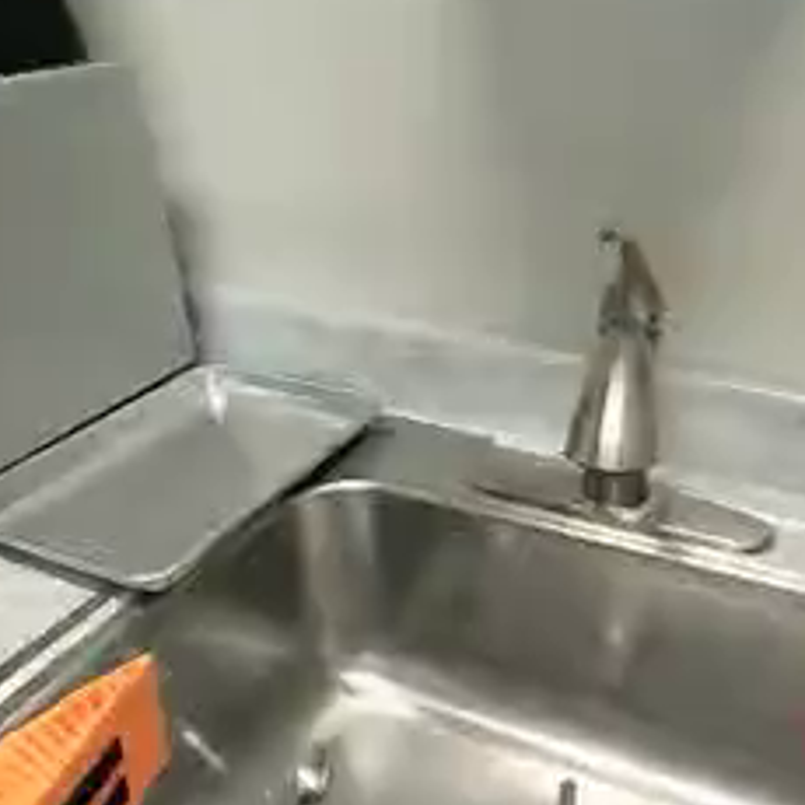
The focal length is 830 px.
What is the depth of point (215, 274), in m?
0.88
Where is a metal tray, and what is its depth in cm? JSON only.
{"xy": [152, 484], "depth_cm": 72.1}
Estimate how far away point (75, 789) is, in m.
0.14
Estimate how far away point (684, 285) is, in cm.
68.4
